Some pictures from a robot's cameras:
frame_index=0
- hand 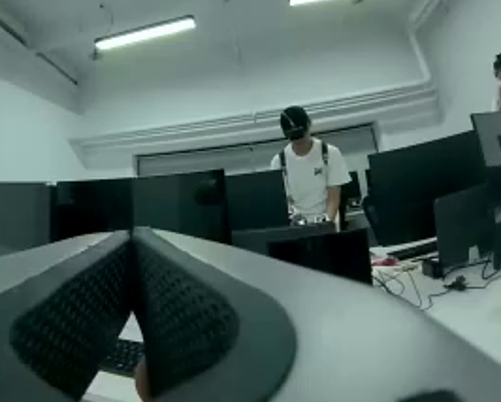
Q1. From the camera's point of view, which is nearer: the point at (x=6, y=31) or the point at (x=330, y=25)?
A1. The point at (x=6, y=31), by the look of it.

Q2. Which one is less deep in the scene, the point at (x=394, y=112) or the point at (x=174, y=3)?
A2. The nearer one is the point at (x=174, y=3).

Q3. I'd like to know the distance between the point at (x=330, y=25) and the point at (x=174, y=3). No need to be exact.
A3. Looks like 230 centimetres.

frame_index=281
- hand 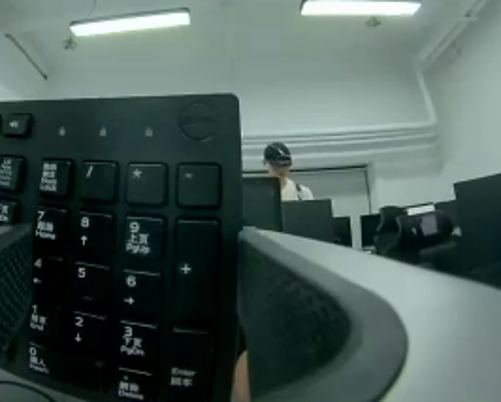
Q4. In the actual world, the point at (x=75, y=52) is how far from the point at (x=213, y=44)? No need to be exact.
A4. Around 194 centimetres.

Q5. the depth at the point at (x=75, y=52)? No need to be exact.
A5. About 298 centimetres from the camera.

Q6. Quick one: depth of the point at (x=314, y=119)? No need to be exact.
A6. Depth: 355 centimetres.

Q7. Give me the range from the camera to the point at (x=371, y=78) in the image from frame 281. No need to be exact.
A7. It's roughly 362 centimetres from the lens.

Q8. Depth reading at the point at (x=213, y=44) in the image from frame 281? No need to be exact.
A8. I'd estimate 317 centimetres.

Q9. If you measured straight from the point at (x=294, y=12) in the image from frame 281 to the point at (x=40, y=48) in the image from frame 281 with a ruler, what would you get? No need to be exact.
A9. They're about 344 centimetres apart.

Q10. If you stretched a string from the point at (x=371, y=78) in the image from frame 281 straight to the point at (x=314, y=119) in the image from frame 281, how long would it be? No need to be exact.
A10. Roughly 100 centimetres.

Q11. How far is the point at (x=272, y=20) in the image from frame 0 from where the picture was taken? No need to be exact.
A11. About 343 centimetres from the camera.

